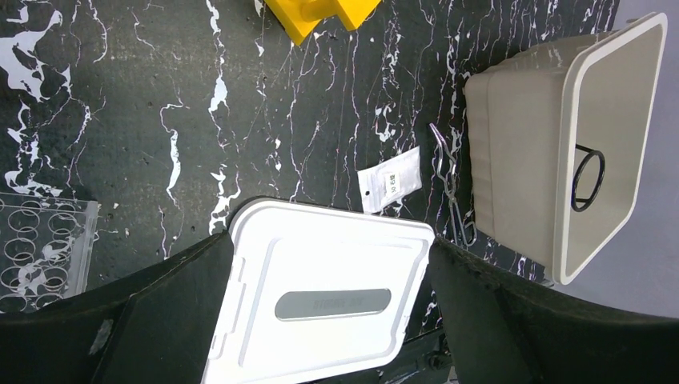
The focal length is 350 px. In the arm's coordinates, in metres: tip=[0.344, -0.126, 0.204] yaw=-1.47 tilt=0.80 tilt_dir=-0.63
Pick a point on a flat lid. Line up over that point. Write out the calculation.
Flat lid: pixel (320, 300)
Where the gripper would land: (206, 160)
Gap right in the picture ≈ 0.103 m
Gap up in the picture ≈ -0.171 m
Picture right, in the arm's axes = (cos(yaw), sin(yaw)) = (cos(-1.47), sin(-1.47)) = (0.101, -0.995)
Picture up, in the arm's axes = (-sin(yaw), cos(yaw)) = (0.995, 0.101)
Move = gap right × picture right + gap up × picture up = 0.103 × (0.101, -0.995) + (-0.171) × (0.995, 0.101) = (-0.160, -0.120) m
Target = tip + move = (0.344, -0.126) + (-0.160, -0.120) = (0.184, -0.246) m
Distance to move = √((-0.160)² + (-0.120)²) = 0.200 m
Lined up before moving (within 0.02 m)? 0.200 ≥ 0.02, so no
